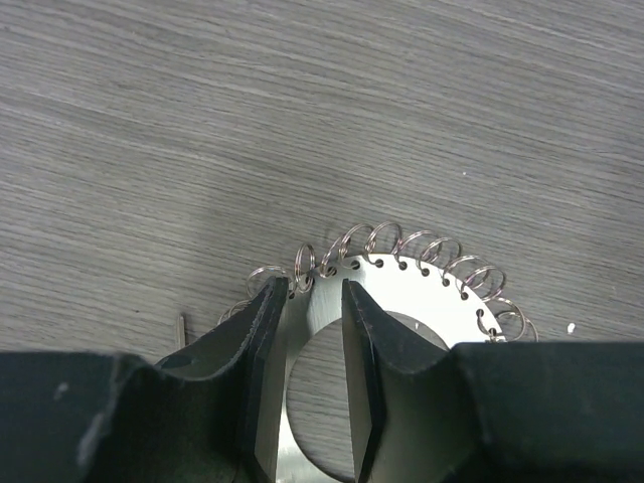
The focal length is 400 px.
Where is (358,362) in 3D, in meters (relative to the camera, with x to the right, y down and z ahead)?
(0.008, 0.027, 0.091)

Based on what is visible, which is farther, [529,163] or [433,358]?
[529,163]

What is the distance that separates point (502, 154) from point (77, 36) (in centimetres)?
20.8

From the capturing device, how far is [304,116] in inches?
7.38

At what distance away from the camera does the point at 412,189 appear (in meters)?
0.192

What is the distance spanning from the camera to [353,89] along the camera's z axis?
0.620 feet

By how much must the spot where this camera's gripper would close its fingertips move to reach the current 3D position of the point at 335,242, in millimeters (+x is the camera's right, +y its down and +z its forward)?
(9, -19, 39)

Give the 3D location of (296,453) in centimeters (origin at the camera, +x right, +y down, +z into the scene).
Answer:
(-1.3, 10.0, 18.7)

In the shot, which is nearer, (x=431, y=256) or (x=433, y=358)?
(x=433, y=358)

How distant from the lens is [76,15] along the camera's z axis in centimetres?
17.9

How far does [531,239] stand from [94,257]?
0.691 feet

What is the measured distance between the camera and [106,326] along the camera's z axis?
0.181 meters

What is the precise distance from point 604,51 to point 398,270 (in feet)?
0.502

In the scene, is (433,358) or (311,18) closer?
(433,358)

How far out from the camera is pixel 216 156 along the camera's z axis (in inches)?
7.26

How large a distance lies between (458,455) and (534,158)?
0.636 ft

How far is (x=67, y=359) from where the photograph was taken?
0.034 m

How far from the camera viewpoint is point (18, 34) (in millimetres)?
177

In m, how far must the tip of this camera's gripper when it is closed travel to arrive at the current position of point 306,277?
0.039

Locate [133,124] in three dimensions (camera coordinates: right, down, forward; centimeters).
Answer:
(-8.8, -5.5, 18.2)

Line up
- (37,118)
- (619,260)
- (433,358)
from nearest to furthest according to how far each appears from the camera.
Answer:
(433,358) → (37,118) → (619,260)

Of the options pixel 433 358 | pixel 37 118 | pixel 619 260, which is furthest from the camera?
pixel 619 260

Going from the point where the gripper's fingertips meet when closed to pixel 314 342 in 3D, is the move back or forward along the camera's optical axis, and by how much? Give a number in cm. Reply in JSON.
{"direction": "forward", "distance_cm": 3.9}

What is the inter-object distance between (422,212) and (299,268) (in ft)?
0.214

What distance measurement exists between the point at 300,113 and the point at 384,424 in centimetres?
15.8

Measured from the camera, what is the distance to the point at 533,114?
7.71 inches

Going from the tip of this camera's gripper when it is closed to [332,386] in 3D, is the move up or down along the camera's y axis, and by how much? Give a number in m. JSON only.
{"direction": "down", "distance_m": 0.051}
